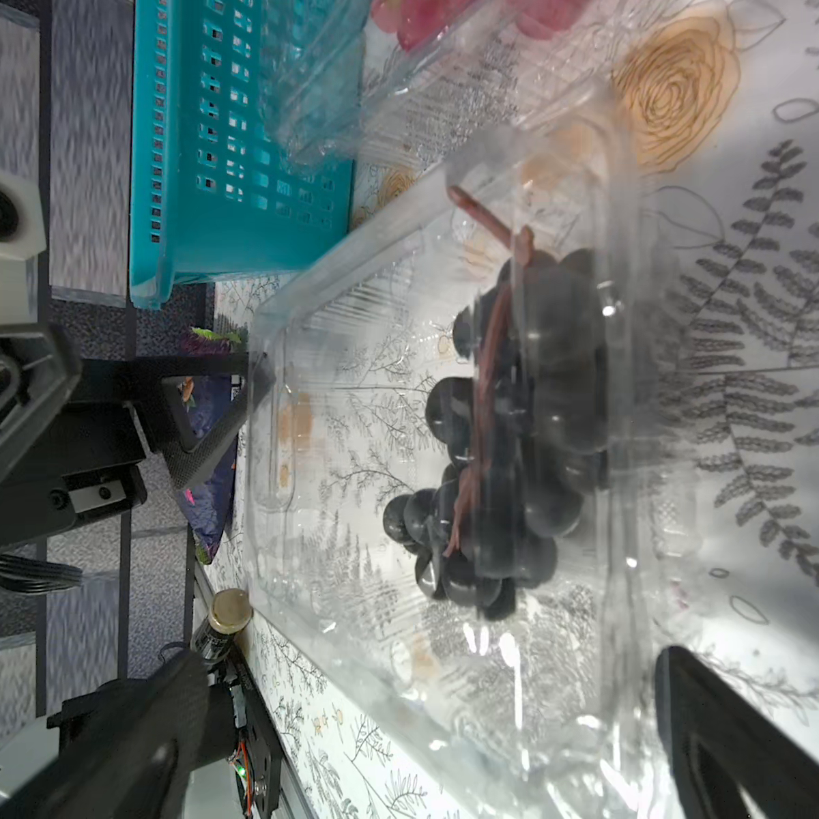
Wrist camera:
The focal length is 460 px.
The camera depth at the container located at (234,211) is 23.5cm.
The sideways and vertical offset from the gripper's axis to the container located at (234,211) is 9.9cm to the left and 6.9cm up.
